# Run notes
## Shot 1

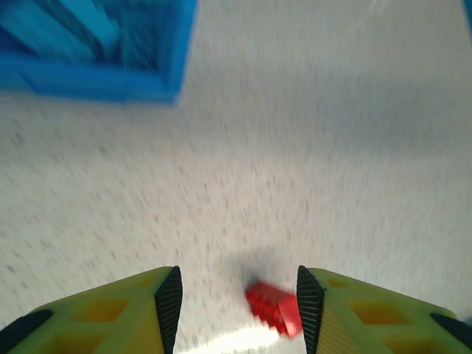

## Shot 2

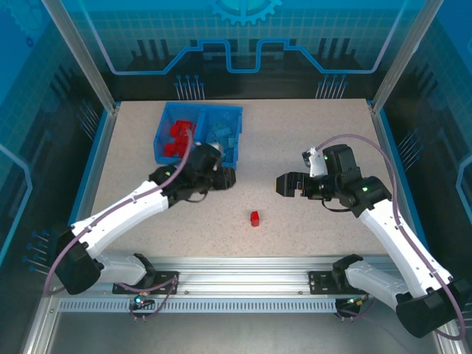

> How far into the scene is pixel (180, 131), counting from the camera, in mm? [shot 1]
288 millimeters
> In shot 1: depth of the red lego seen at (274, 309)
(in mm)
238 millimeters
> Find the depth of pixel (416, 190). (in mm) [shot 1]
407 millimeters
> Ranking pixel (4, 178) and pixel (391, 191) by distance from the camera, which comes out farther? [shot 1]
Pixel (391, 191)
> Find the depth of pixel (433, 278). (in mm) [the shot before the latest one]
393 millimeters
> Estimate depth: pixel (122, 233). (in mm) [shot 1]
254 millimeters
